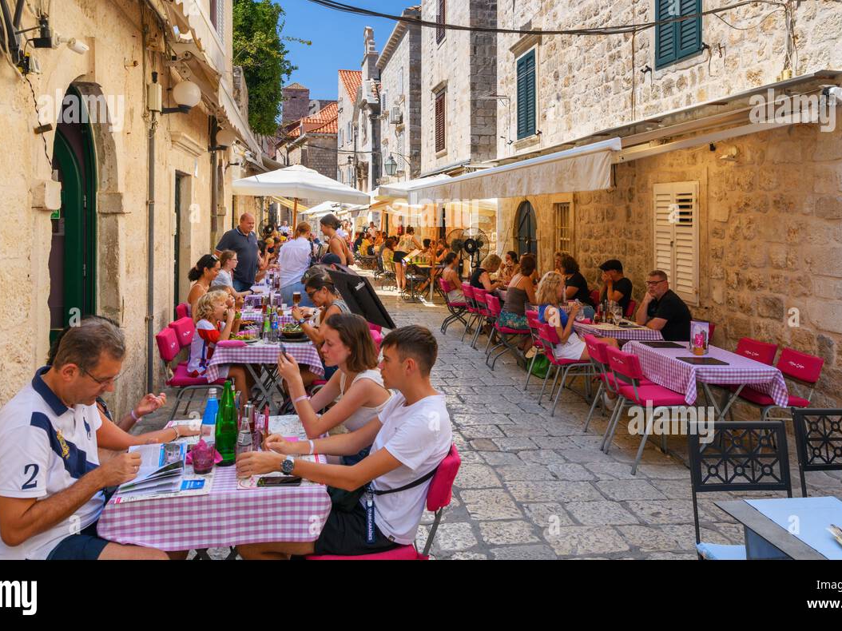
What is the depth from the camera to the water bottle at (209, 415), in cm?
318.0
